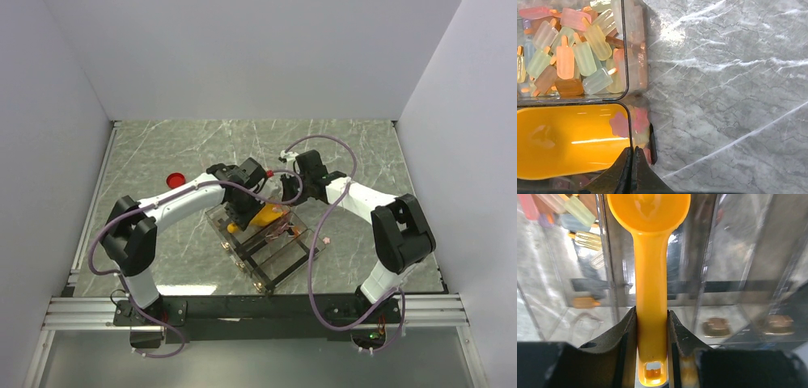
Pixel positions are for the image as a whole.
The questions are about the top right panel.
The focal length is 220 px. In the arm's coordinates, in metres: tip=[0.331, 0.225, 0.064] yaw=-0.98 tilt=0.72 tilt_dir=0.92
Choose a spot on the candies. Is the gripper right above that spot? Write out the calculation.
Candies: pixel (570, 55)
Where the gripper would land: (646, 139)
Error right in the picture ≈ -0.063 m
Error up in the picture ≈ 0.070 m
Picture right, in the arm's axes = (cos(yaw), sin(yaw)) = (cos(-0.98), sin(-0.98)) = (0.557, -0.830)
Picture up, in the arm's axes = (-sin(yaw), cos(yaw)) = (0.830, 0.557)
Move = error right × picture right + error up × picture up = -0.063 × (0.557, -0.830) + 0.070 × (0.830, 0.557) = (0.023, 0.091) m
New position = tip + move = (0.331, 0.225) + (0.023, 0.091) = (0.354, 0.316) m
Distance to move = √(0.023² + 0.091²) = 0.094 m
Lined up (within 0.02 m)? 0.094 ≥ 0.02, so no
